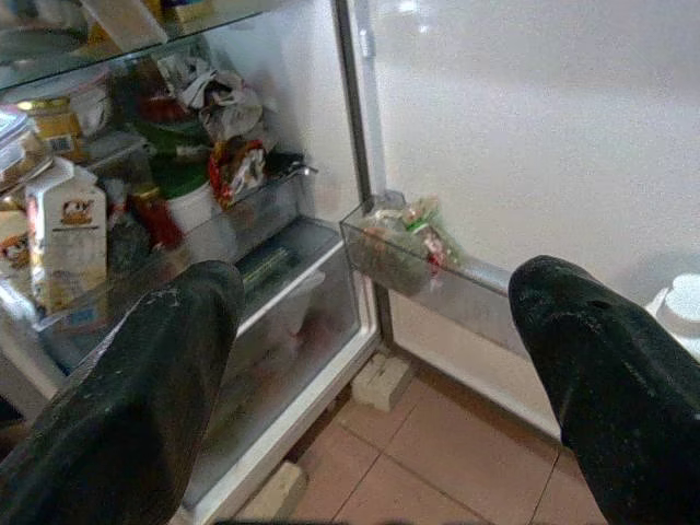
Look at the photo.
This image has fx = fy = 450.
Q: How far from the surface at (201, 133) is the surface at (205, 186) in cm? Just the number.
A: 11.2
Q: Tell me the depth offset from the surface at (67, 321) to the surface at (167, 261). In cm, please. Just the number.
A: 8.9
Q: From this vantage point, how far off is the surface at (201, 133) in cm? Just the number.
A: 72.9
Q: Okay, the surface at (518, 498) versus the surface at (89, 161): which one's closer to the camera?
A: surface at (89, 161)
